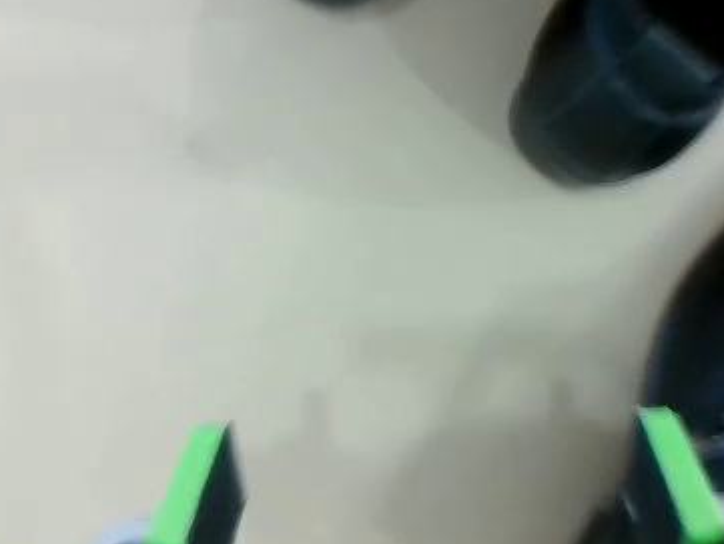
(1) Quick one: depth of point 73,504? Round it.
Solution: about 27 centimetres
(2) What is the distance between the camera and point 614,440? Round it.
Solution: about 29 centimetres
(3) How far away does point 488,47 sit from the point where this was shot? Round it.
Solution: about 29 centimetres
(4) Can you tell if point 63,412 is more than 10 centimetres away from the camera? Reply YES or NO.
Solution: YES
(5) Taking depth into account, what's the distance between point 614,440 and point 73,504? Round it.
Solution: about 22 centimetres
